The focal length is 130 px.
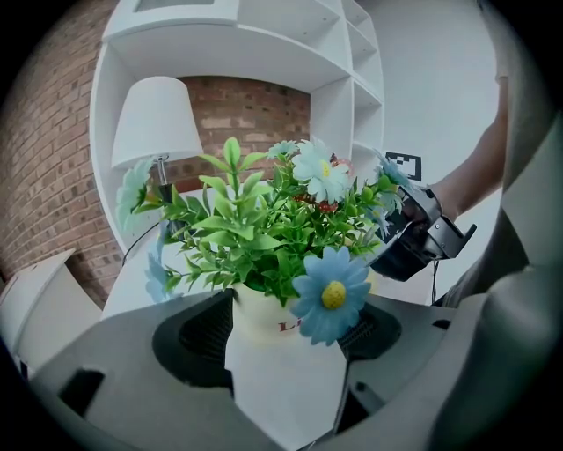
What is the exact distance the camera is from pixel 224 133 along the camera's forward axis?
0.457 m

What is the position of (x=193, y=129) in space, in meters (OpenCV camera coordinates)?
(-0.195, -0.209, 0.222)

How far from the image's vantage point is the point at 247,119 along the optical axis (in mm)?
474

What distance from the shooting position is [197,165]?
1.492 ft

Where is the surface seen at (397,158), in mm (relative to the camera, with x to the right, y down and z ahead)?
(159, -92, 138)

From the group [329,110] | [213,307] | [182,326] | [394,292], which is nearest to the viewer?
[182,326]

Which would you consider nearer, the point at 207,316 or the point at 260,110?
the point at 207,316

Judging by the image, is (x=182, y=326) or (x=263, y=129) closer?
(x=182, y=326)

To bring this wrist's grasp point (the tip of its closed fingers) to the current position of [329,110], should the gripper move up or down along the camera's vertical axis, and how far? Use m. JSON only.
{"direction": "up", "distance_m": 0.517}

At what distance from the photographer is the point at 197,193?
431 millimetres

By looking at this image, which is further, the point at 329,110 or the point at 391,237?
the point at 329,110

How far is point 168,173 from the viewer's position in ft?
1.335

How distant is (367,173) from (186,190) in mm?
875

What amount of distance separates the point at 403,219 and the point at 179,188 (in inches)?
26.07

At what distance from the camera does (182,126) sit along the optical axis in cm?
18.7

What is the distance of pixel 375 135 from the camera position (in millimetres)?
514

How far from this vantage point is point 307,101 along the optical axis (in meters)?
0.556

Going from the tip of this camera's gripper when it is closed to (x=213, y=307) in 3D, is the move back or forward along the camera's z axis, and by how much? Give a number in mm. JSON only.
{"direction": "back", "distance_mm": 53}

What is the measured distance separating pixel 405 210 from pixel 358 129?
72.3cm

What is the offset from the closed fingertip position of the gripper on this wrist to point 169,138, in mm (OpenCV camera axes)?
(-206, -204, 57)

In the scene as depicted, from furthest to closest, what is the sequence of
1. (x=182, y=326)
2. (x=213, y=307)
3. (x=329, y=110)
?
(x=329, y=110) → (x=213, y=307) → (x=182, y=326)

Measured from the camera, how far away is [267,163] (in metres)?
0.606

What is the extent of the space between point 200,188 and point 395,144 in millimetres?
940

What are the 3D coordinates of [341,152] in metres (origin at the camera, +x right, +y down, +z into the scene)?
(0.230, -0.276, 0.452)

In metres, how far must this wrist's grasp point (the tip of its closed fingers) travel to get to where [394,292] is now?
0.186

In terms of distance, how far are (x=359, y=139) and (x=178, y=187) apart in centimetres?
90.9

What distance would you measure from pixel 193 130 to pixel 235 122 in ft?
1.042
